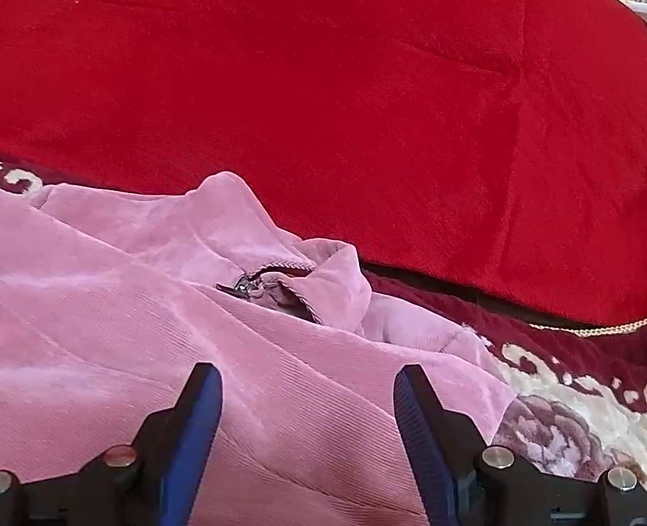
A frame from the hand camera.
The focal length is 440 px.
Question: Is the red quilt at pixel <296, 77> further back in the scene than pixel <533, 448>?
Answer: Yep

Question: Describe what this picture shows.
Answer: A two-fingered gripper is in front of a rumpled pink fabric item with a zipper, with a red cloth and a dark red floral-patterned fabric behind it.

Question: Would pixel <106, 413> be more than 0.09 metres from the camera in this shot?
Answer: Yep

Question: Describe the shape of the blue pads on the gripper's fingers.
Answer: They are long and narrow, tapering toward rounded tips.

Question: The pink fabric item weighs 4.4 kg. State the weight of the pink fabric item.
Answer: 4.4 kg

Question: Can you measure pixel <533, 448> to pixel <106, 413>? Reply in plain English.
Answer: The distance separating pixel <533, 448> and pixel <106, 413> is roughly 0.268 metres.

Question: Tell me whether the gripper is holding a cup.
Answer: No, it isn't.

